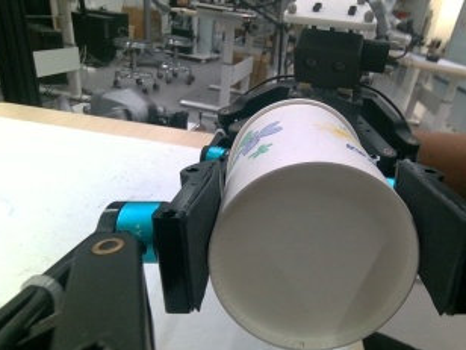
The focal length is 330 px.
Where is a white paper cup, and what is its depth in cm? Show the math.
Location: (315, 246)
Edges: (215, 291), (381, 176)
Size in pixels = √((381 − 215)² + (291 − 176)²) = 202 px
Actual size ≈ 5.2 cm
Distance = focal length × actual size / size in pixels = 330 × 5.2 / 202 = 8.5 cm
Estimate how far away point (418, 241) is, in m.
0.084
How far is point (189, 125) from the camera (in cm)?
220.0
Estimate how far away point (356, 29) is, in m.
0.185
